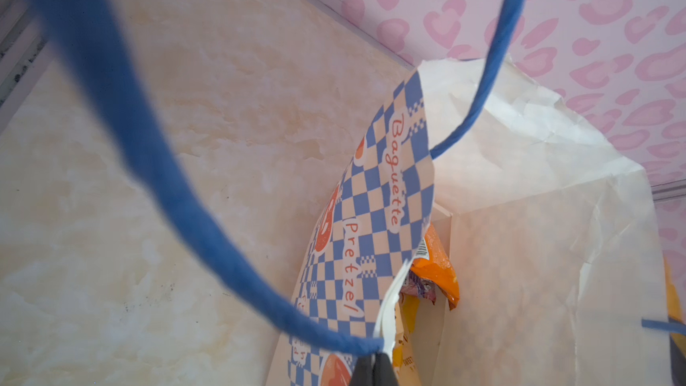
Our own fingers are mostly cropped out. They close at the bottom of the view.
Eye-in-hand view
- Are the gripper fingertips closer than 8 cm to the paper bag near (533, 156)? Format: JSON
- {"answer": false}
